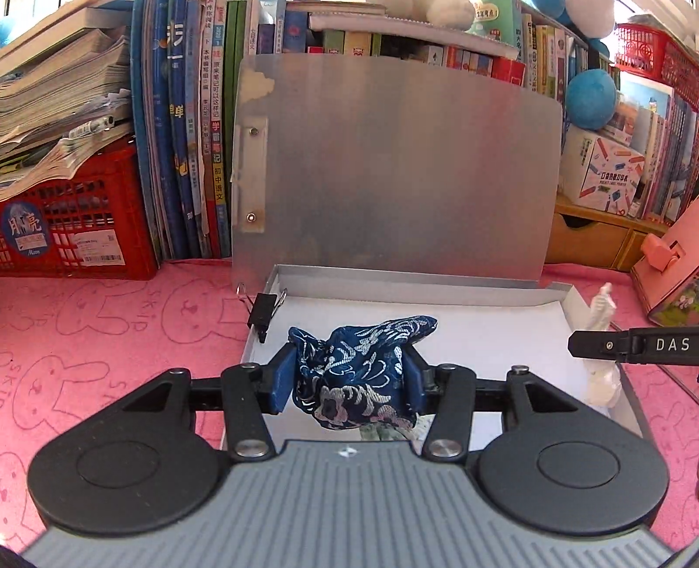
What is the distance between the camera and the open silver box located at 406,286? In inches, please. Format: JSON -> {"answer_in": 10.9}
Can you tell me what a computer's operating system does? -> It manages the computer's hardware and lets other programs run on it.
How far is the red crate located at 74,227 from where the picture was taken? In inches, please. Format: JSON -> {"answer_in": 9.7}
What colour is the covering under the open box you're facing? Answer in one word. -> Pink
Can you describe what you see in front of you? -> My gripper is in front of an open, shallow box with a white interior, and a patterned cloth item is between my fingers. The box rests on a covered surface with rabbit-like drawings on it. Behind it are rows of books, stacks of papers and some plastic baskets.
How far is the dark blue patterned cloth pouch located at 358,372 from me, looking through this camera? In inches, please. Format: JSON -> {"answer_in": 4.9}
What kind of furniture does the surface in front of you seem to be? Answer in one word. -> Table
